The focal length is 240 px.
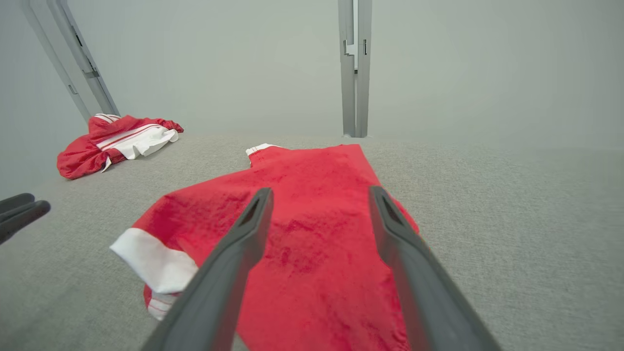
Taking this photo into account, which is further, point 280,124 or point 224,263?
point 280,124

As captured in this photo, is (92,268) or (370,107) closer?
(92,268)

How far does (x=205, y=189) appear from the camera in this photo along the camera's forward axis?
18.9 centimetres

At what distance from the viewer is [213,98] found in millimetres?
840

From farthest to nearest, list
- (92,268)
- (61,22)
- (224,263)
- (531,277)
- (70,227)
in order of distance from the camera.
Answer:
(61,22)
(70,227)
(92,268)
(531,277)
(224,263)

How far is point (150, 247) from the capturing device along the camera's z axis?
16.1 centimetres

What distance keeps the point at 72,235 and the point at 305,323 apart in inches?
12.59

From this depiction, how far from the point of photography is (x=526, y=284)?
0.583 feet

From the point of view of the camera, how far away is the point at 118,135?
1.496 ft

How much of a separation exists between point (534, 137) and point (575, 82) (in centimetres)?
14.5

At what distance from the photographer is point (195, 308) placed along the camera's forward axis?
0.191 feet

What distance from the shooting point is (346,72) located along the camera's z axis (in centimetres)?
66.7

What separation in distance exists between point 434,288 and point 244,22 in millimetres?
798

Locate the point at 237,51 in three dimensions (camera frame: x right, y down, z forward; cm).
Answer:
(-22.8, -37.7, 72.6)

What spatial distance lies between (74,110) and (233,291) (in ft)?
4.002

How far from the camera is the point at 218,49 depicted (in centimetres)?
74.0

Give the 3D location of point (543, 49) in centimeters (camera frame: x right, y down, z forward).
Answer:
(50.9, -27.5, 50.3)

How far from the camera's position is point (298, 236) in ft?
0.549

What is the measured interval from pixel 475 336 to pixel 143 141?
53.5 cm

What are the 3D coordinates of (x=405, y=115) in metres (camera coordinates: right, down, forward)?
(0.263, -0.167, 0.670)

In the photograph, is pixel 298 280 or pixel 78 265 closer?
pixel 298 280

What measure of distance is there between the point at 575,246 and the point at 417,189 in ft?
0.468

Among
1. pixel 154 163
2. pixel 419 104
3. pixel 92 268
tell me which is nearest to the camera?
pixel 92 268
